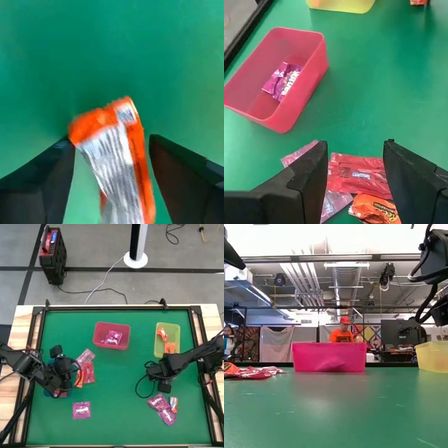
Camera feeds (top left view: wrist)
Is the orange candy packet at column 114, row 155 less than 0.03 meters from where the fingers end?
Yes

